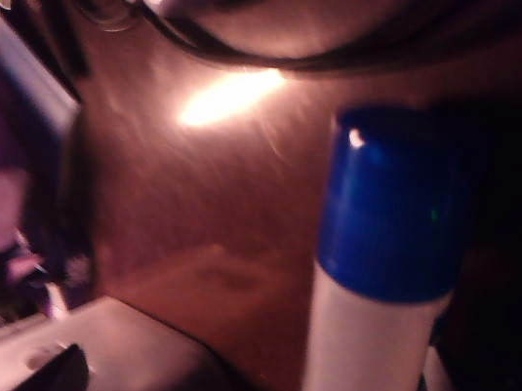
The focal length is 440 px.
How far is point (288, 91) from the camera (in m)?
0.158
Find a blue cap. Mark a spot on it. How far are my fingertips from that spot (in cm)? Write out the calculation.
Where the fingertips would meet: pixel (255, 350), depth ≈ 9.6 cm
Blue cap: pixel (394, 233), depth ≈ 9.9 cm
Ahead = object depth - fingertip depth = 9.9 - 9.6 = 0.3 cm
Right of the fingertips ≈ 3.1 cm
Down from the fingertips ≈ -2.5 cm
Total distance = √(ahead² + right² + down²) = √(0.3² + 3.1² + (-2.5)²) = 4.0 cm
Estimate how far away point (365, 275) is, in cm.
10.4
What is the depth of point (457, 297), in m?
0.133
